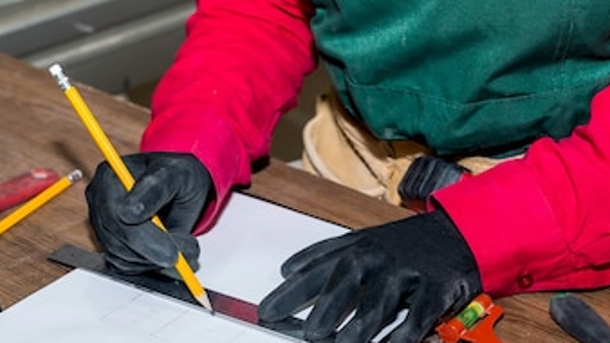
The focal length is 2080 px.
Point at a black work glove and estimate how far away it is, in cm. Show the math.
Pixel: (378, 282)
Edges: (260, 307), (475, 262)
Span in pixels = √((475 - 260)² + (307 - 262)²) = 220 px
True span ≈ 13.3 cm
Depth = focal length · true span / span in pixels = 2080 · 13.3 / 220 = 125.7 cm
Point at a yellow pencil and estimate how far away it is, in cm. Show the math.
Pixel: (123, 176)
Edges: (53, 65), (212, 311)
Span in pixels = √((212 - 53)² + (311 - 65)²) = 293 px
True span ≈ 18.0 cm
Depth = focal length · true span / span in pixels = 2080 · 18.0 / 293 = 127.8 cm
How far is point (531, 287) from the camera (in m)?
1.310
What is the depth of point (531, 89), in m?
1.398
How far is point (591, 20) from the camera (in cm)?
134.2
